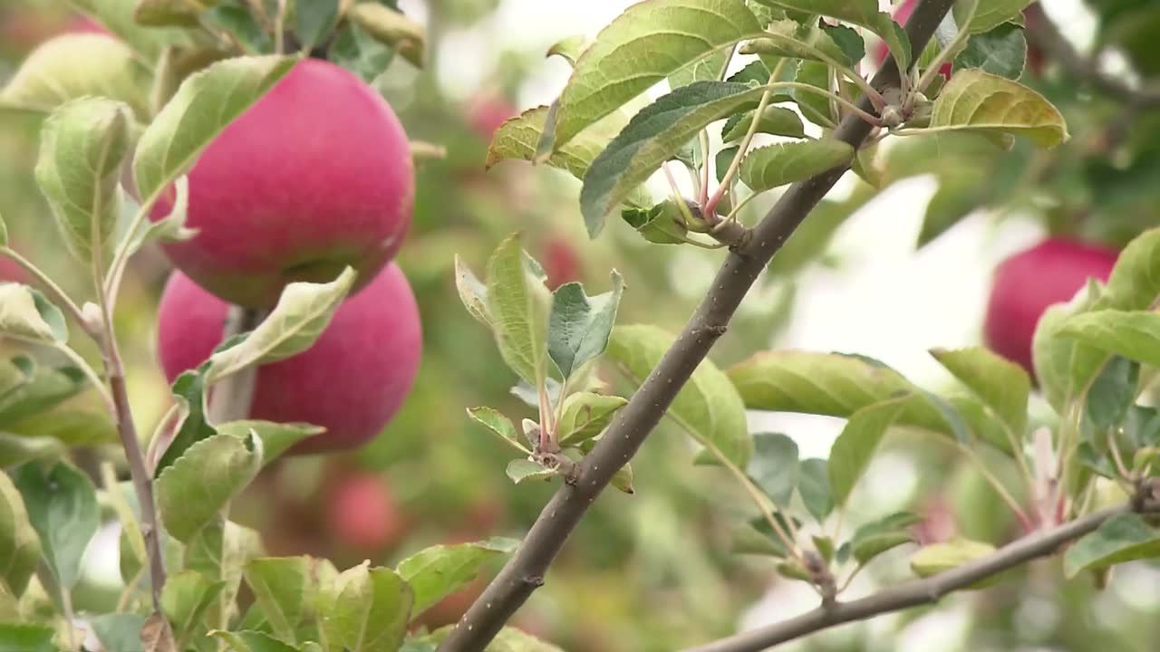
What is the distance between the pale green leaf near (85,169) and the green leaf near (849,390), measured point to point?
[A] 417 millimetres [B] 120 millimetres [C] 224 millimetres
C

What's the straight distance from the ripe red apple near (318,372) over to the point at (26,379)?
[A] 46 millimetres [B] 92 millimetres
B

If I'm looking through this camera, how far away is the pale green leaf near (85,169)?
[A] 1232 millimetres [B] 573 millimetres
B

